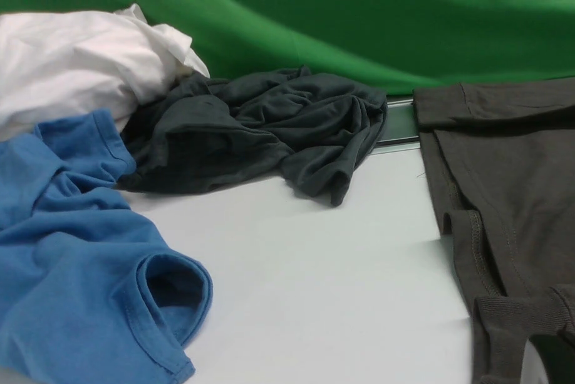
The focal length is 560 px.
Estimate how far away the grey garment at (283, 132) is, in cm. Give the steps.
Real size ≈ 23.0 cm
Edges: (128, 122), (377, 139)
Apparent size = √((377 - 128)² + (139 - 122)²) = 250 px
Depth = focal length × real size / apparent size = 560 × 23.0 / 250 = 51.5 cm
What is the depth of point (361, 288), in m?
0.366
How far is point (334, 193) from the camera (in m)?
0.459
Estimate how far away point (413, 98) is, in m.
0.598
